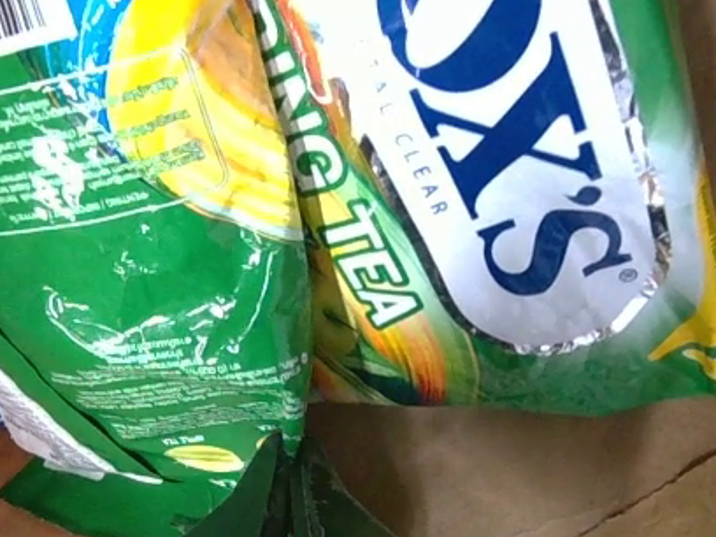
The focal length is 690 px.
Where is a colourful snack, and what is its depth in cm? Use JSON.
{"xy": [483, 100], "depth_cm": 9.1}
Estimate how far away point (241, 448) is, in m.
0.14
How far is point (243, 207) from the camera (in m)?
0.10
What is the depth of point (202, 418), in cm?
13.4
